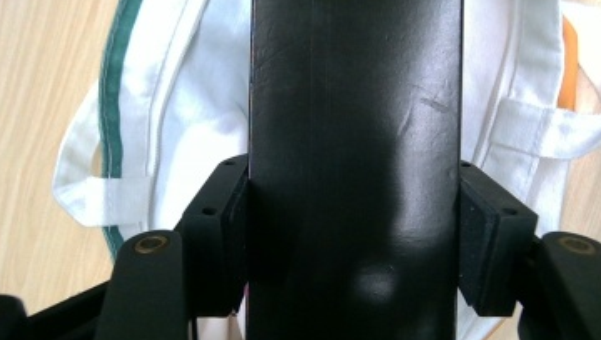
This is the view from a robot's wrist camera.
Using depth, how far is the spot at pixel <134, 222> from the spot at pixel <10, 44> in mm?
Best guess: 269 millimetres.

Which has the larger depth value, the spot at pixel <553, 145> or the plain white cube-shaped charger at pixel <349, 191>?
I'd need a view that shows the plain white cube-shaped charger, and this one doesn't.

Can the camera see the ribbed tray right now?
no

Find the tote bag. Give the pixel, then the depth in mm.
<184, 82>, 198 millimetres

